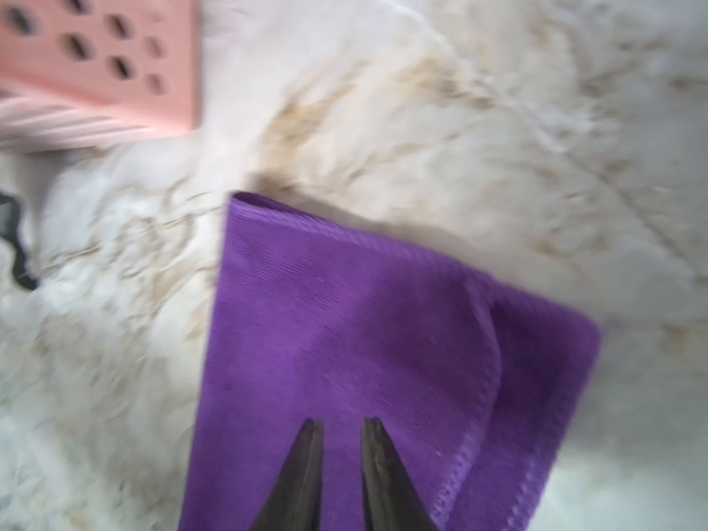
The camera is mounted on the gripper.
Of the surface at column 151, row 369 and the surface at column 482, row 489, the shallower in depth is the surface at column 482, row 489.
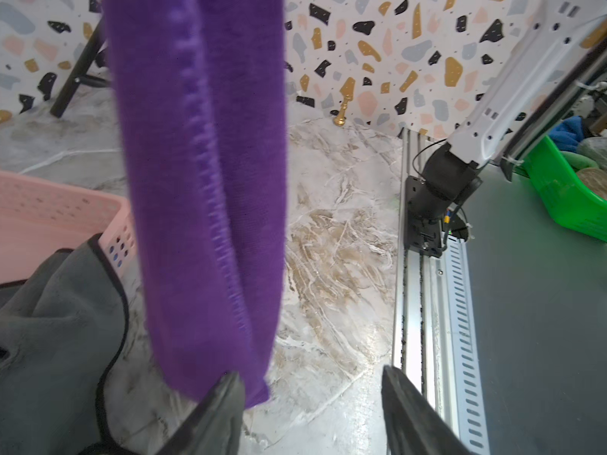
Of the surface at column 333, row 82 and the surface at column 25, row 292, the shallower in depth is the surface at column 25, row 292.
